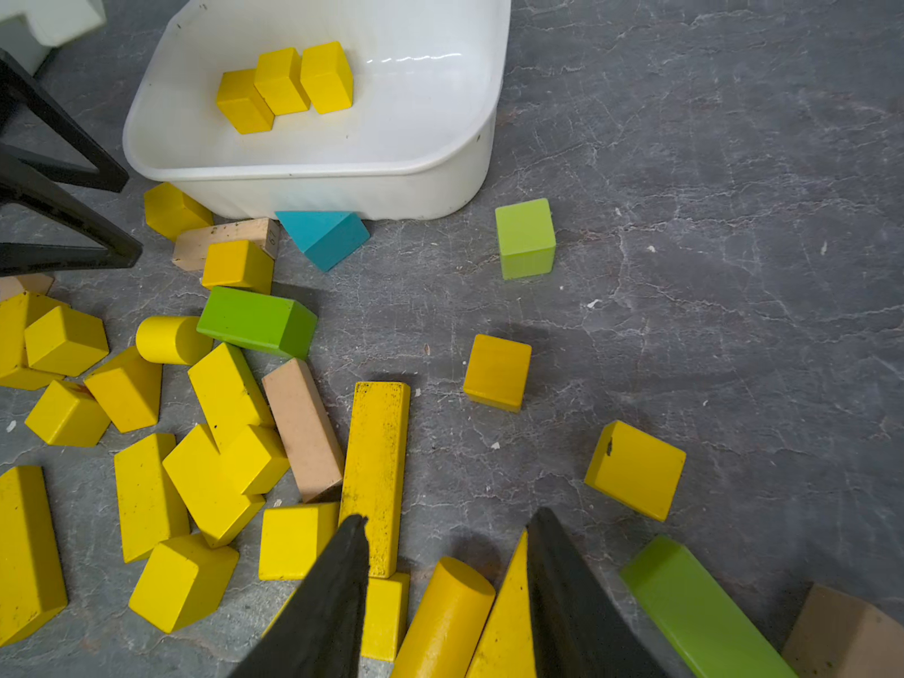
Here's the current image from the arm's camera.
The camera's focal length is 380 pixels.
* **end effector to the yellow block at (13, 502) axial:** 10 cm
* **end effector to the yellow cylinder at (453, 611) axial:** 4 cm
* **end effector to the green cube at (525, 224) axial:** 15 cm
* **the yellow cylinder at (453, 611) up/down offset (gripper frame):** down 9 cm
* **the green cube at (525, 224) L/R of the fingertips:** right
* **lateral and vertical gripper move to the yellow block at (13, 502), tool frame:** left 27 cm, down 11 cm
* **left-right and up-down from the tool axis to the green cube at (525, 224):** right 4 cm, up 4 cm
